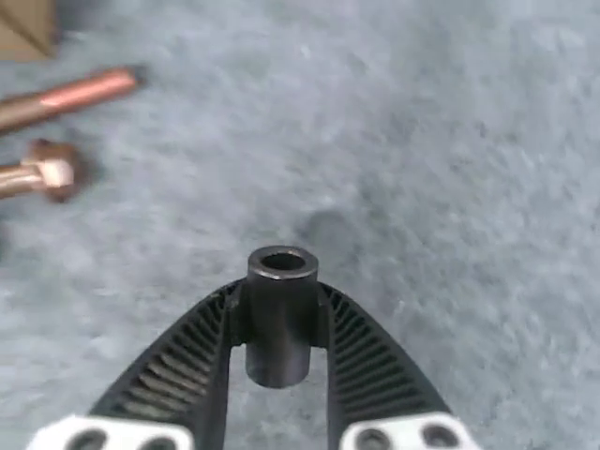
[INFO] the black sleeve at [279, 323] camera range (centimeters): 11.3
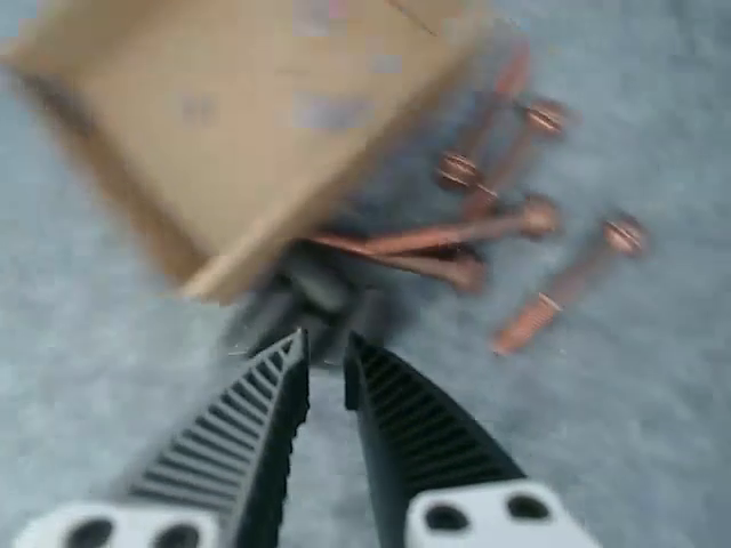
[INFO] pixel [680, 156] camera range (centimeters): 21.3
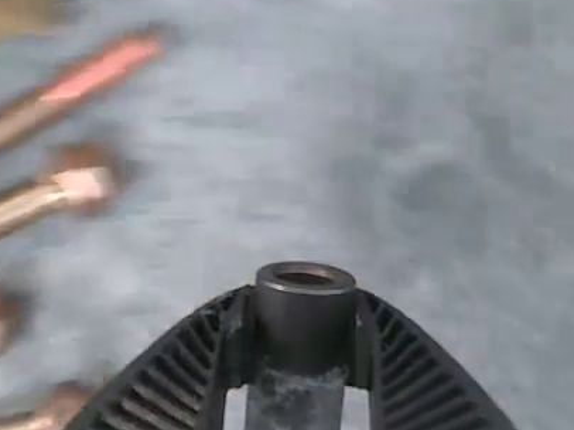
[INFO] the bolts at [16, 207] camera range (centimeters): 16.9
